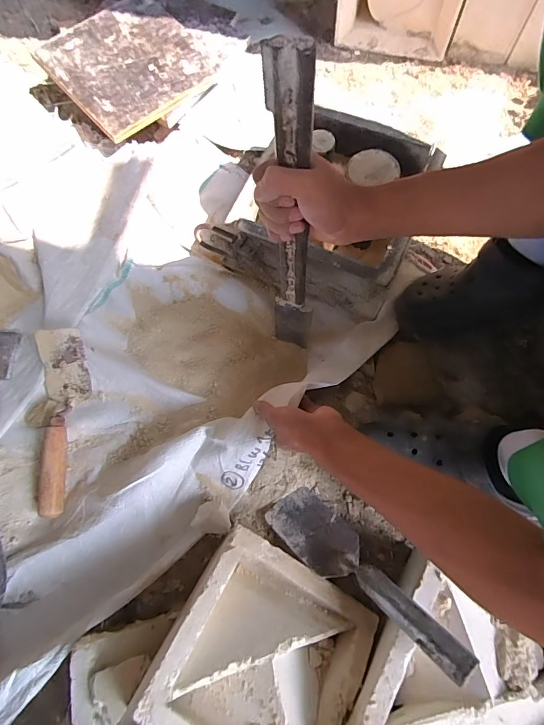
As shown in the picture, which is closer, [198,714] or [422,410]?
[198,714]

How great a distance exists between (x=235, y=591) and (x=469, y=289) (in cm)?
48.2

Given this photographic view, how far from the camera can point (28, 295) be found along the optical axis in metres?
0.65

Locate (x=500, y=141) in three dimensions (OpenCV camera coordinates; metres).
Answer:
(0.391, -0.378, 0.695)

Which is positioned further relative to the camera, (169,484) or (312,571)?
(169,484)

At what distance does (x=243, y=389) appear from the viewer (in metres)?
0.59

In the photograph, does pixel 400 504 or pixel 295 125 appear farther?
pixel 400 504

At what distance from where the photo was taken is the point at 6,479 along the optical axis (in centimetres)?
57.2

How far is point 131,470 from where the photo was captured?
54.3 cm

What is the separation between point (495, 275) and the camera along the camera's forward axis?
521 millimetres

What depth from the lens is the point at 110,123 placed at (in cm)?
66.0

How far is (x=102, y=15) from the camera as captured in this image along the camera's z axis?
0.71 m

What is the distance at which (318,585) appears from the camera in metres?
0.47

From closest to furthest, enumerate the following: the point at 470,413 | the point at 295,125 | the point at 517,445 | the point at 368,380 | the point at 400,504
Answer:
the point at 295,125 → the point at 400,504 → the point at 517,445 → the point at 470,413 → the point at 368,380

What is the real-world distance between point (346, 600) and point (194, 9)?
39.92 inches

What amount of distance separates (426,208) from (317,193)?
0.320 ft

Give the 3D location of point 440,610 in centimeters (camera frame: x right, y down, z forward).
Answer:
(17.9, 26.3, 43.0)

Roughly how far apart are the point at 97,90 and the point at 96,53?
3.33 inches

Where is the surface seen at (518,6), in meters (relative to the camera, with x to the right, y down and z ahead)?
(0.395, -0.570, 0.648)

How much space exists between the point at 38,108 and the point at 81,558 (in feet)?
2.51

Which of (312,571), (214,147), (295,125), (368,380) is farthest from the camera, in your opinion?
(214,147)

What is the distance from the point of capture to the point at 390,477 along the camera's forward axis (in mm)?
374

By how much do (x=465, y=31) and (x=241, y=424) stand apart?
75.9 cm
